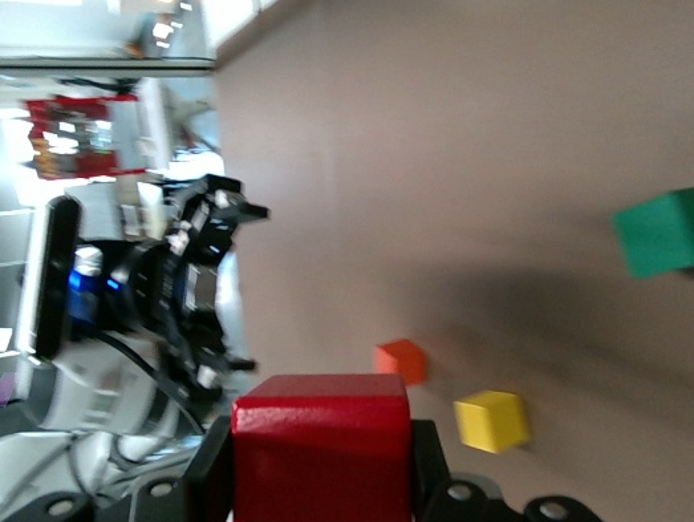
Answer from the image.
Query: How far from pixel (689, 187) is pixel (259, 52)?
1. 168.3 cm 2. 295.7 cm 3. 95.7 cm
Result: 3
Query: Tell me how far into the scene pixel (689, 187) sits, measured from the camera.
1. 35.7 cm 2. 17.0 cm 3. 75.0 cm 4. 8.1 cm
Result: 1
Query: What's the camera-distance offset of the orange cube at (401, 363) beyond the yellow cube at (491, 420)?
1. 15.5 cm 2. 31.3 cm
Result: 1
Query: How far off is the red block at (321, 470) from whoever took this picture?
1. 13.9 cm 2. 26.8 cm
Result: 1
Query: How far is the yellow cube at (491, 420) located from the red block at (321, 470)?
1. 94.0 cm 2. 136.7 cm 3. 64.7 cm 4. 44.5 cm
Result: 4
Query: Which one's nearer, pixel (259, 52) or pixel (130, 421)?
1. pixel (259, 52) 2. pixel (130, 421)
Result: 2
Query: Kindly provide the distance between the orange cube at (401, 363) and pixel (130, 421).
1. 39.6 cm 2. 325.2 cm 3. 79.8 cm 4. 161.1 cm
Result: 1
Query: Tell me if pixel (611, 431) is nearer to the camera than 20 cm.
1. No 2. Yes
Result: 1
